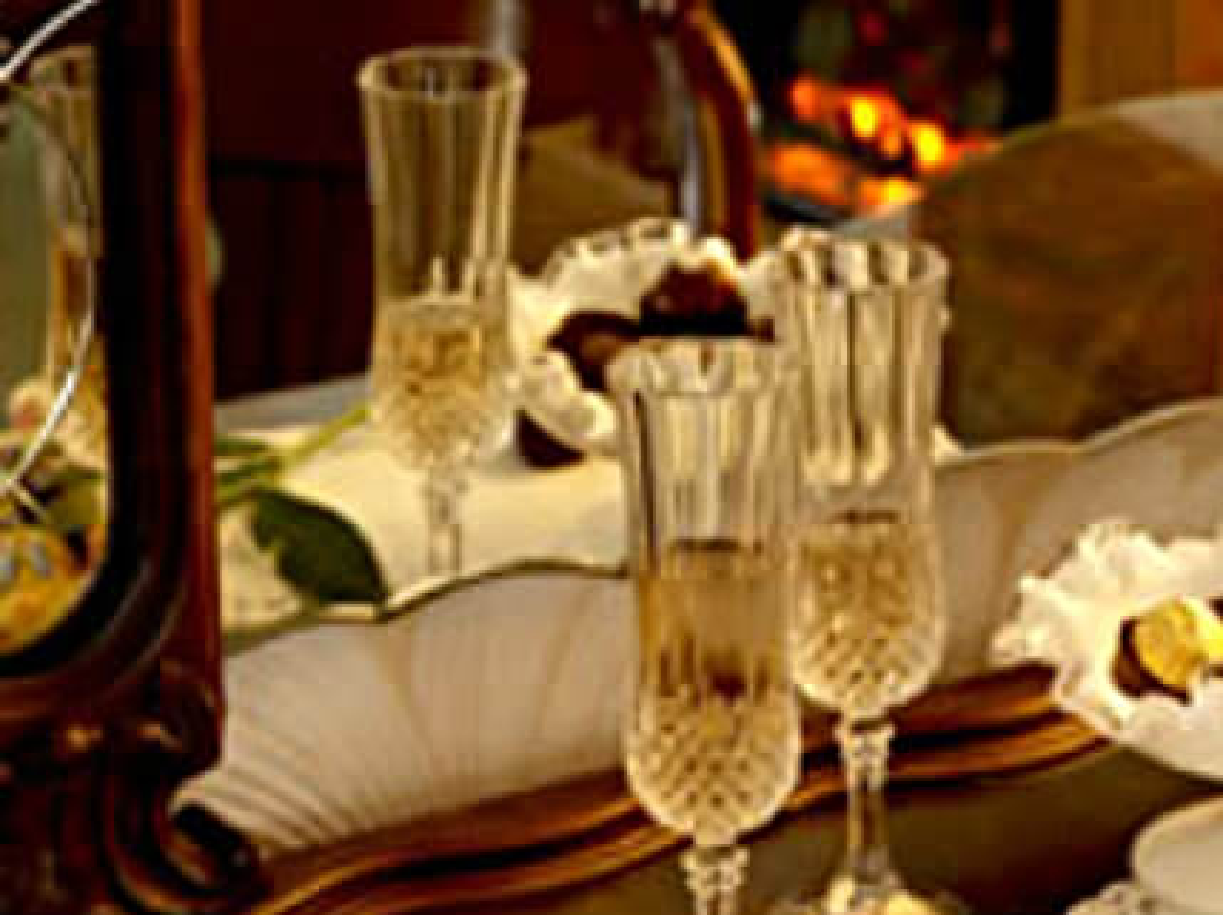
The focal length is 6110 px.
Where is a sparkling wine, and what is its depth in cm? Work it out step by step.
Location: (714, 691)
Edge pixels: (711, 842), (716, 543)
Span in pixels = √((716 − 711)² + (842 − 543)²) = 299 px
Physical span ≈ 7.5 cm
Depth = focal length × physical span ÷ span in pixels = 6110 × 7.5 ÷ 299 = 153.3 cm
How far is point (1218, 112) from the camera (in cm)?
194.9
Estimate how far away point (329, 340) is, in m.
1.868
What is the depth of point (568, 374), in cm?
178.2
